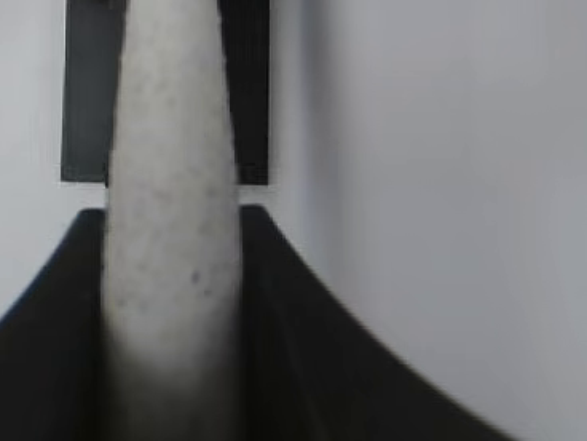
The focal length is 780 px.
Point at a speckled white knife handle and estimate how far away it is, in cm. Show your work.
Location: (173, 253)
Edge pixels: (109, 206), (236, 206)
Span in pixels = 236 - 109 = 127 px
Real span ~ 1.7 cm
Distance from the camera = focal length * real span / span in pixels = 780 * 1.7 / 127 = 10.4 cm
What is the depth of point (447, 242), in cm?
29.9
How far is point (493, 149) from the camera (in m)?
0.30
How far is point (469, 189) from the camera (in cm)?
30.0
